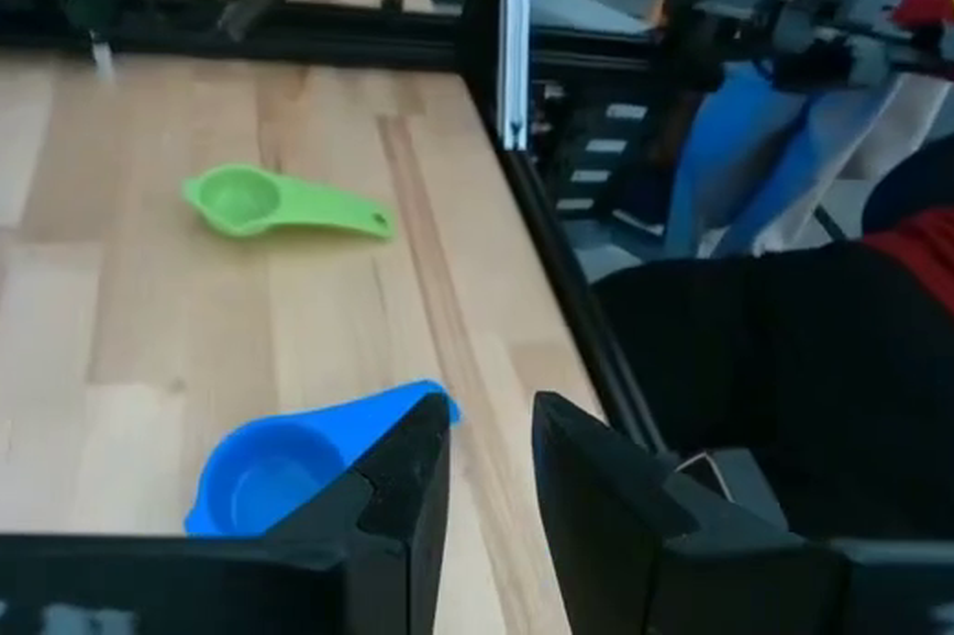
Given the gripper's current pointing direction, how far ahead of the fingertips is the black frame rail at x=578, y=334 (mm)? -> 272
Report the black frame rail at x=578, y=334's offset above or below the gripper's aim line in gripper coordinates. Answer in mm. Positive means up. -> -95
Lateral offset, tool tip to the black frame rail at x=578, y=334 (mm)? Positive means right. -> 86
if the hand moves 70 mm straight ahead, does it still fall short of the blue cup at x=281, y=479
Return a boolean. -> True
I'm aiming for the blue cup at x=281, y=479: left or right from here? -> left
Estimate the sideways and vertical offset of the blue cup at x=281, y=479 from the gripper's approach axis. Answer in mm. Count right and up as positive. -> -84, -121
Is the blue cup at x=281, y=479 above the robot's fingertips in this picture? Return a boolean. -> False
